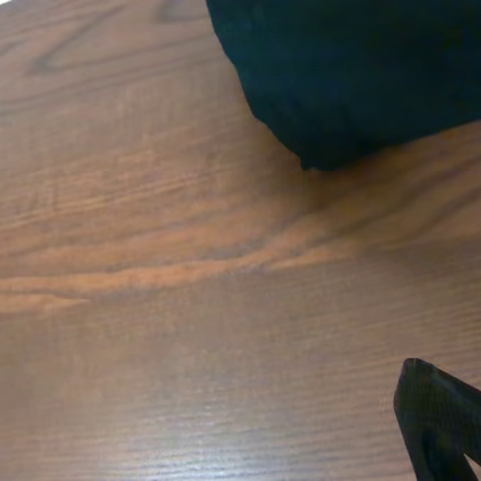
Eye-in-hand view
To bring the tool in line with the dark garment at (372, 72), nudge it right.
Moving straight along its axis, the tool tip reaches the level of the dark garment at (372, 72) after twenty-four centimetres.
